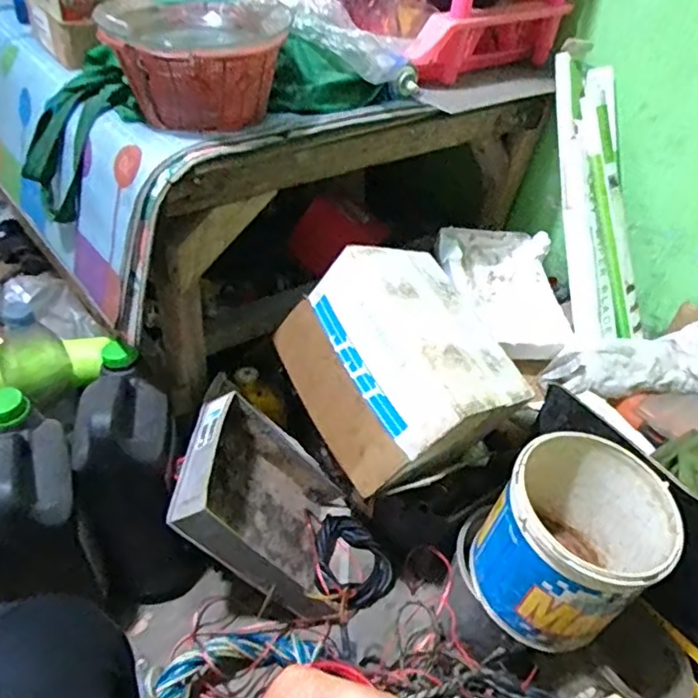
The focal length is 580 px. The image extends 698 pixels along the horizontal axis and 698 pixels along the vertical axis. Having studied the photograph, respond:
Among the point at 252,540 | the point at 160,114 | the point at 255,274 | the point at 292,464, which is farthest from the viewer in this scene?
the point at 255,274

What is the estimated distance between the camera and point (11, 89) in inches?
32.99

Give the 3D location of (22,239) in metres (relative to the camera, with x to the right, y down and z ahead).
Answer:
(-0.770, -0.259, 1.396)

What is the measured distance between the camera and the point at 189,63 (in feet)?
1.884

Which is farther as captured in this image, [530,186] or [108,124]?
[530,186]

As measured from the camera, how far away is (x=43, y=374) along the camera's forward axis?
2.645 feet

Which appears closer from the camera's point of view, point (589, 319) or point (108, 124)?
point (108, 124)

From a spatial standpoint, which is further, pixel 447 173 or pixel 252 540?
pixel 447 173

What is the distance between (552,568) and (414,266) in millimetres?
416

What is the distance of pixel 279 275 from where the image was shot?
106.5 cm

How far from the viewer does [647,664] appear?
0.774 meters

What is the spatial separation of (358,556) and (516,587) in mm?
329

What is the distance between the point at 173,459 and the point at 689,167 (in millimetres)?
871

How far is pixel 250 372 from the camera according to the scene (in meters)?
0.923

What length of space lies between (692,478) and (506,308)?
38.4 centimetres

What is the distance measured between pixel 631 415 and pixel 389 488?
1.337ft

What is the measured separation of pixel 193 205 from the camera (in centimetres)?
65.6

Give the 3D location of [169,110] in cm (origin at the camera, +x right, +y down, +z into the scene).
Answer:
(-20.3, -27.1, 66.4)

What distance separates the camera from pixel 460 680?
2.307ft

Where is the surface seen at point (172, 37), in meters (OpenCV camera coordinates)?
(-0.207, -0.364, 0.682)

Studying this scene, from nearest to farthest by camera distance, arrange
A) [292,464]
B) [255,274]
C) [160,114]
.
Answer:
[160,114] → [292,464] → [255,274]

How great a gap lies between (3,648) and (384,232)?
897mm

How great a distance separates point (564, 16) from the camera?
0.887 metres
